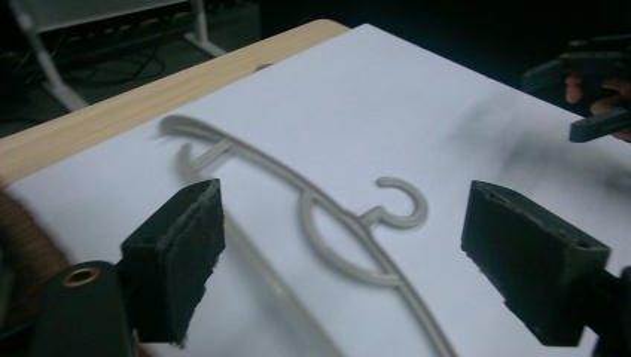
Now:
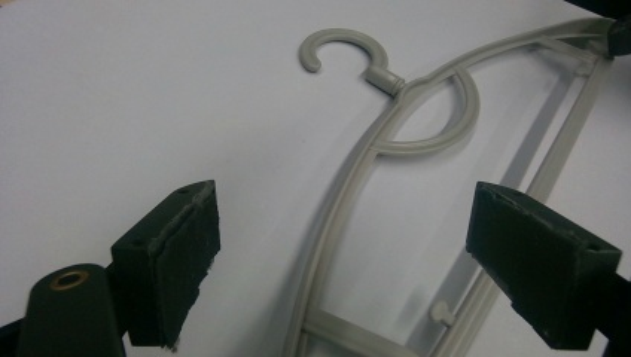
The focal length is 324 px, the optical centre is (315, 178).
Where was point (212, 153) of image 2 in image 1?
[317, 180]
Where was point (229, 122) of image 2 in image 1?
[324, 164]
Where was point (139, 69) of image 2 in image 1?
[271, 134]
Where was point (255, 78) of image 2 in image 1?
[335, 141]
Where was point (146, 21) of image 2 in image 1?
[271, 107]
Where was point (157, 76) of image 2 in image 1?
[282, 138]
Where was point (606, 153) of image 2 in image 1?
[550, 193]
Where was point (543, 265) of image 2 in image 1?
on the gripper
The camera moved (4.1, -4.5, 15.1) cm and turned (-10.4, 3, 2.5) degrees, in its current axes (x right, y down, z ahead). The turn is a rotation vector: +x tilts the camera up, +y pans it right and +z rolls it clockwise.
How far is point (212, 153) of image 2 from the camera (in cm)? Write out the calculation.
Same point in image 1: (317, 180)
Lens distortion: small
Without the rotation = (317, 180) rotated by (10.4, -3, -2.5) degrees = (299, 121)
Disparity in x = 299 - 212 = 87 px
Pixels from centre = 299 - 315 = -16 px
Depth = (focal length * move right - pixels from centre * move ahead) / disparity = (324 * 4.1 - (-16) * 15.1) / 87 = (1328.4 - (-241.6)) / 87 = 1570 / 87 = 18.0 cm
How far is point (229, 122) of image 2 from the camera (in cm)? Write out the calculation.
Same point in image 1: (324, 164)
Lens distortion: small
Without the rotation = (324, 164) rotated by (10.4, -3, -2.5) degrees = (305, 104)
Disparity in x = 305 - 229 = 76 px
Pixels from centre = 305 - 315 = -10 px
Depth = (focal length * move right - pixels from centre * move ahead) / disparity = (324 * 4.1 - (-10) * 15.1) / 76 = (1328.4 - (-151)) / 76 = 1479.4 / 76 = 19.5 cm
